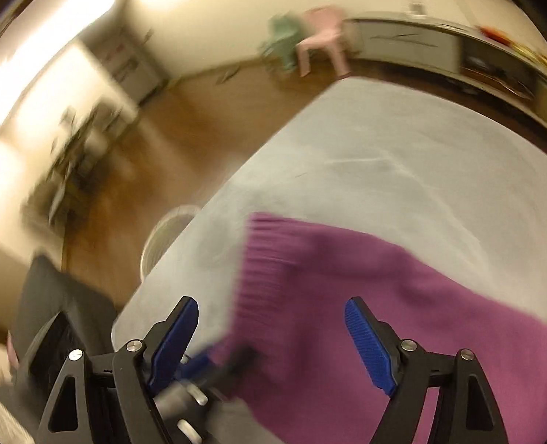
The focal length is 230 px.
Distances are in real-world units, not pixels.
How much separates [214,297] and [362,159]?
0.800ft

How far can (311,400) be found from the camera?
14.6cm

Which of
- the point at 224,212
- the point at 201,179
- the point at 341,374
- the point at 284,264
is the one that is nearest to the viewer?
the point at 341,374

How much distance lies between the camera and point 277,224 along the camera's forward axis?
0.245m

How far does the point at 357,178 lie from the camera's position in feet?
0.821

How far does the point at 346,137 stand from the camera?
11.44 inches

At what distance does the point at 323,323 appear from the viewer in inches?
7.27

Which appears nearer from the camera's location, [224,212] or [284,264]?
[284,264]

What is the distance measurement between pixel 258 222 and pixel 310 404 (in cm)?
19.9

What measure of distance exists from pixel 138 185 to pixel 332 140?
174.9cm

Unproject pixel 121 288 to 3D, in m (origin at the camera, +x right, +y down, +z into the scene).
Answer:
(-0.907, 0.380, 1.077)

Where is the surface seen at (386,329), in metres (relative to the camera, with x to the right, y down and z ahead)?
(0.048, 0.045, 0.080)

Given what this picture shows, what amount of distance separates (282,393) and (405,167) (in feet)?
0.906

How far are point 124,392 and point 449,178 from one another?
1.034 ft

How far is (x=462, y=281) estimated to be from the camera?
14.8 centimetres

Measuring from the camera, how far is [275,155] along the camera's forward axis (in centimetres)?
31.8

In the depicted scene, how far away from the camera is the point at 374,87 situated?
336 mm

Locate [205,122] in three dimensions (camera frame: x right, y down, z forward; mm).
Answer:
(-535, -801, 1625)

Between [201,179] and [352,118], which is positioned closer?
[352,118]

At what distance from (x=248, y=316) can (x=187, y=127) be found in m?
1.926

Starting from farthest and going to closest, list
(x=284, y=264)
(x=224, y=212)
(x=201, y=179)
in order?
(x=201, y=179), (x=224, y=212), (x=284, y=264)

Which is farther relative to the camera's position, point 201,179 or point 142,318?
point 201,179

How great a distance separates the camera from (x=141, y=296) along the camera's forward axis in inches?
11.32
